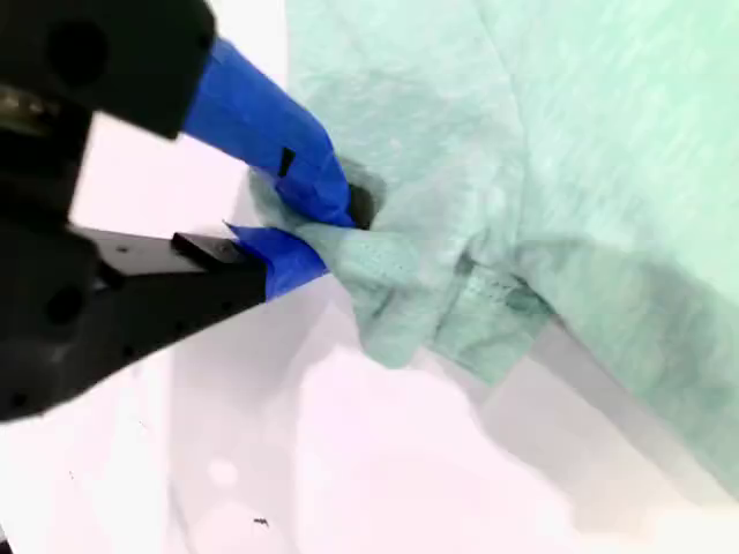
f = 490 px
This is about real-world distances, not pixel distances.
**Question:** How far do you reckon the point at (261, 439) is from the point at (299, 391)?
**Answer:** 0.8 in.

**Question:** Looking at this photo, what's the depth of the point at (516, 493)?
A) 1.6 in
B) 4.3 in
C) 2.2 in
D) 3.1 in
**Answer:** D) 3.1 in

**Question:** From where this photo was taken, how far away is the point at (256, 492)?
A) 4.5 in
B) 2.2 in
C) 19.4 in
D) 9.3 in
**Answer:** A) 4.5 in

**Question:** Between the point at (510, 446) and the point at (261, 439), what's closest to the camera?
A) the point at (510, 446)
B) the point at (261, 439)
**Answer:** A) the point at (510, 446)

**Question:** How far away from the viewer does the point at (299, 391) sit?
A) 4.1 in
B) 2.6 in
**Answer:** A) 4.1 in

